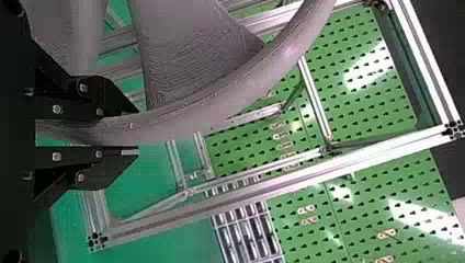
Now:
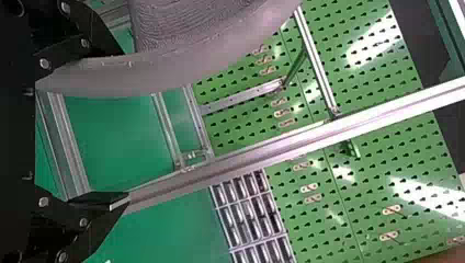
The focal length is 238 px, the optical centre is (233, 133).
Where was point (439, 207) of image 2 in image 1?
[433, 233]
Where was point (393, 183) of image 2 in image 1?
[388, 207]
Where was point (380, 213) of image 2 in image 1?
[375, 236]
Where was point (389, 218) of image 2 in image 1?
[385, 242]
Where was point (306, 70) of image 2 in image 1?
[304, 96]
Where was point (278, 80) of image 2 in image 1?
[277, 104]
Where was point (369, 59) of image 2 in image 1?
[364, 87]
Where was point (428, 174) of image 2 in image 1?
[422, 199]
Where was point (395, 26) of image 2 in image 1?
[388, 58]
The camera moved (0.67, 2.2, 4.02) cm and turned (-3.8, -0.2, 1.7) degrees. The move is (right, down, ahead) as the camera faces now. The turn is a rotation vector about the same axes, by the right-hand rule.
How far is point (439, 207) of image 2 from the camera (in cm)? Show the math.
Same point in image 1: (433, 233)
Lens distortion: small
Without the rotation = (433, 233) rotated by (3.8, 0.2, -1.7) degrees = (432, 209)
Shift in x = 432 - 439 = -7 px, too small to triangulate
Estimated depth ≈ 100.4 cm
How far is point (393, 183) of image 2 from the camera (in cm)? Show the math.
Same point in image 1: (388, 207)
Lens distortion: small
Without the rotation = (388, 207) rotated by (3.8, 0.2, -1.7) degrees = (388, 186)
Shift in x = 388 - 393 = -5 px, too small to triangulate
Estimated depth ≈ 101.8 cm
